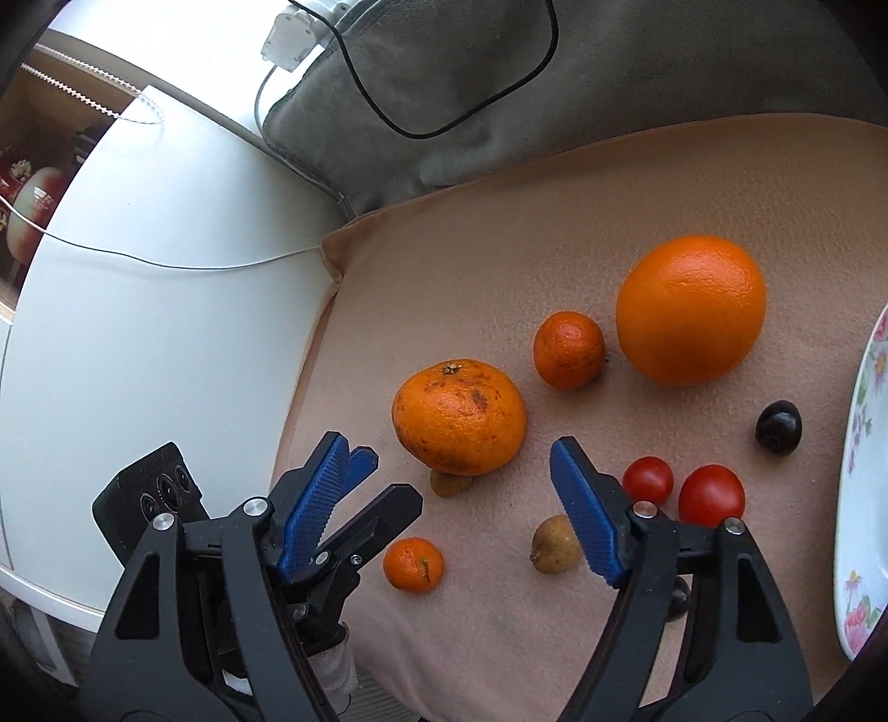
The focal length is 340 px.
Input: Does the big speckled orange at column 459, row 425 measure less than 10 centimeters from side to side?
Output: Yes
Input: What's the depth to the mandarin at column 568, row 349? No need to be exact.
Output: 16 centimeters.
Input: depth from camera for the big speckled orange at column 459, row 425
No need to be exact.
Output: Roughly 16 centimeters from the viewpoint.
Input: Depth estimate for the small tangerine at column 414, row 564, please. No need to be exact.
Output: Its depth is about 17 centimeters.
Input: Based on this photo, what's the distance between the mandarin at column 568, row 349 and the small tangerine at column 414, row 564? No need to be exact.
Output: approx 15 centimeters
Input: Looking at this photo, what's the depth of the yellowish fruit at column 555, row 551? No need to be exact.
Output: It's 13 centimeters away.
